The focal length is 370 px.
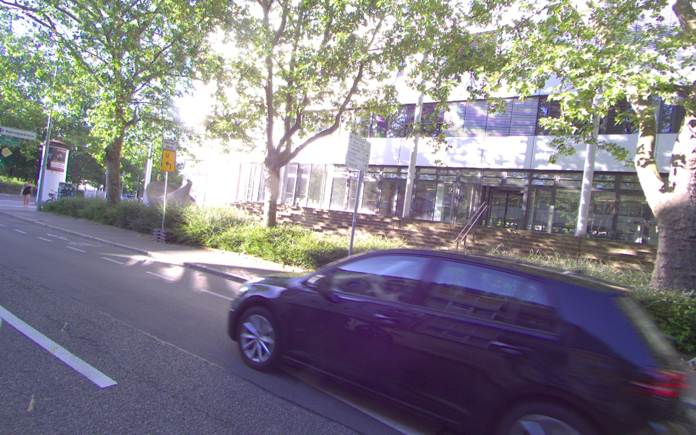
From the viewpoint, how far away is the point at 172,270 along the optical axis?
8.84 meters

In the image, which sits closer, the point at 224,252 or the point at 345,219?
the point at 224,252

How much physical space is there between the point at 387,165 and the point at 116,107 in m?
14.6

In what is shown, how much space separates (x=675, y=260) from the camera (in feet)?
21.8

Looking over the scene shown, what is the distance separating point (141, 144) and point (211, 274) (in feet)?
42.8

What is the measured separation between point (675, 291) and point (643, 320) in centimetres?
597

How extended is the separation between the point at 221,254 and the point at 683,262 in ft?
36.7

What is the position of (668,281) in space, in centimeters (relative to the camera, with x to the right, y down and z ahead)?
(584, 113, 670)

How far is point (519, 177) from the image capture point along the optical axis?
71.5ft

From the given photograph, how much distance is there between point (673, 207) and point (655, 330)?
6.16m

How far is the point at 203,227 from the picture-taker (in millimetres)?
12518

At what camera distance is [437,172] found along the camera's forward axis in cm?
2680

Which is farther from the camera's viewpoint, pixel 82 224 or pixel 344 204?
pixel 344 204

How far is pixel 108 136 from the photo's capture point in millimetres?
18113

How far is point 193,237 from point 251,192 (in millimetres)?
20075

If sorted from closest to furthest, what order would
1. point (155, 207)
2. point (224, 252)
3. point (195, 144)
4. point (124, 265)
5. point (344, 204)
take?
point (124, 265), point (224, 252), point (155, 207), point (195, 144), point (344, 204)

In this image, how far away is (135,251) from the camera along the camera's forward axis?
1097 cm

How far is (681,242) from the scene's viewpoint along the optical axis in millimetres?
6591

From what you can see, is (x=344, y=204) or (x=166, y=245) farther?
(x=344, y=204)

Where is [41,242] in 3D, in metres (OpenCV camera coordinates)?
(-8.72, 0.67, 10.51)

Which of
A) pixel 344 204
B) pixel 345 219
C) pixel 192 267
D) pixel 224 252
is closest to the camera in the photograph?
pixel 192 267

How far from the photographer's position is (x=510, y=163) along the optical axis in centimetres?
1966

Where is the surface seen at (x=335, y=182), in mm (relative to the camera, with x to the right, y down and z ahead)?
(-864, -2351, 26243)
